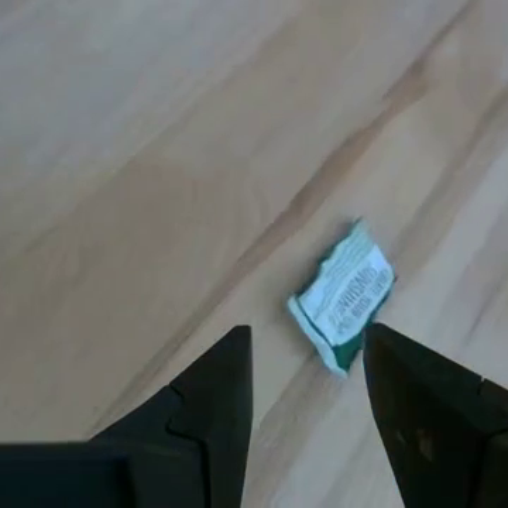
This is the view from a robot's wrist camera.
| the pale green packet side-to-side offset | right: 16 mm |
| measured depth of the pale green packet | 169 mm |
